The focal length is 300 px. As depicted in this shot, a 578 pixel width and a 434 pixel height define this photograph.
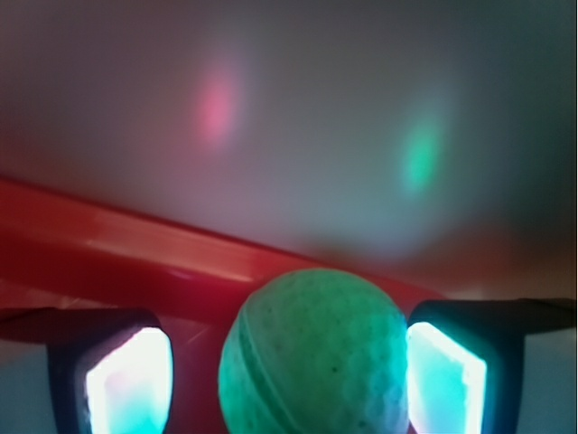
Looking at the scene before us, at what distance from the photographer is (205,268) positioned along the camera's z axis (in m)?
0.068

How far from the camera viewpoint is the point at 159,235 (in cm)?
6.6

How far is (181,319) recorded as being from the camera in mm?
71

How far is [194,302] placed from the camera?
7.0 centimetres

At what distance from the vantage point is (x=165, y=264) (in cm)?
6.5

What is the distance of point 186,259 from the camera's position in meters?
0.067

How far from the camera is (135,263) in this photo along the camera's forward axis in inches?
2.52

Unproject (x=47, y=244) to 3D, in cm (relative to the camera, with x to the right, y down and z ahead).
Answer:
(-4.8, 0.5, 5.9)

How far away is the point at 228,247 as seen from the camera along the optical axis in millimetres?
71

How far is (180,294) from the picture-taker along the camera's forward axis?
6.9 cm
